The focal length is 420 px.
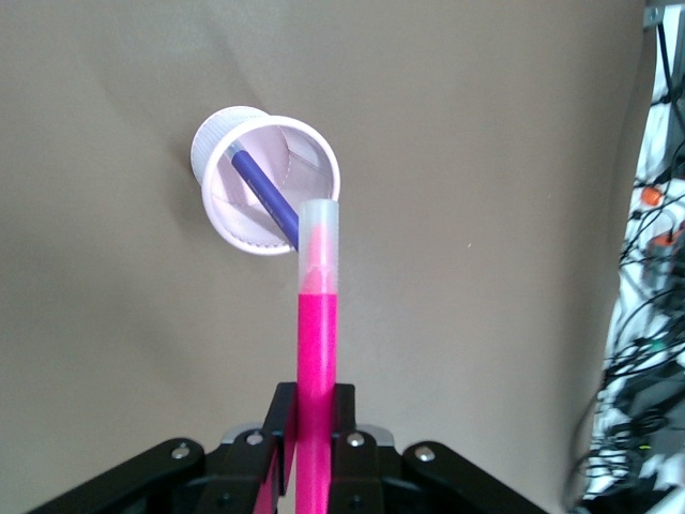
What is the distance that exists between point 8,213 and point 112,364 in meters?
0.15

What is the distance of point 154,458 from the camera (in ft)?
0.35

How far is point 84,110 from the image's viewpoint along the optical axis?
285mm

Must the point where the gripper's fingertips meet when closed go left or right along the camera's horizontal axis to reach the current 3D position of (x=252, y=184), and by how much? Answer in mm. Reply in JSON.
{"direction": "left", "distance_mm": 55}

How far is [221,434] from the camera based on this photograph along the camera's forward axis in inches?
17.91

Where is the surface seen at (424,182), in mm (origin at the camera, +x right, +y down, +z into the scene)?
(83, -80, 436)

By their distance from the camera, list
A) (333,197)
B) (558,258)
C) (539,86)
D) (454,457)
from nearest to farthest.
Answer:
(454,457), (333,197), (539,86), (558,258)

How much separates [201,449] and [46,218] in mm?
274

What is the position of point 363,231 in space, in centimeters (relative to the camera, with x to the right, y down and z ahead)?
(1.9, -2.8, 42.8)

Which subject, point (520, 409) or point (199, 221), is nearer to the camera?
point (199, 221)

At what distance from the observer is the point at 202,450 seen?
11.3cm

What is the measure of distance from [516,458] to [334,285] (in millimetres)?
825

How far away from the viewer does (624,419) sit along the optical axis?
93.0 cm

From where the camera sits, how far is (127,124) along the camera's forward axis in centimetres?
30.0

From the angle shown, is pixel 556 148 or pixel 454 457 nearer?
pixel 454 457

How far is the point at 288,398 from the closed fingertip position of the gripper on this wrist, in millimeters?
24

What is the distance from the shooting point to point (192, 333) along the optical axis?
1.281 feet

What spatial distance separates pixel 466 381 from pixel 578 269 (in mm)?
243

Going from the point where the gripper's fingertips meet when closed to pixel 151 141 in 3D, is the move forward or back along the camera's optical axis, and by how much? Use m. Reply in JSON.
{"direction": "forward", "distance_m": 0.148}

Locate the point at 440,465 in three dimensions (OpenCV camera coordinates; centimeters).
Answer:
(2.4, 5.2, 10.4)

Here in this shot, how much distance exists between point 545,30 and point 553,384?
0.59m

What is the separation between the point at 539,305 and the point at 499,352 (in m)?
0.09

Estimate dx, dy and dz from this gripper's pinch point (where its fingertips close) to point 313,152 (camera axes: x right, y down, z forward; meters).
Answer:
(-0.012, -0.135, 0.132)

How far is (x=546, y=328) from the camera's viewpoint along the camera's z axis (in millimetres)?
656

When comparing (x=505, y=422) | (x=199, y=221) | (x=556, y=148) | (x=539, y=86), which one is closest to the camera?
(x=199, y=221)

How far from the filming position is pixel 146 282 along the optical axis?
13.86 inches

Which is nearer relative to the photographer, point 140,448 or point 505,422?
point 140,448
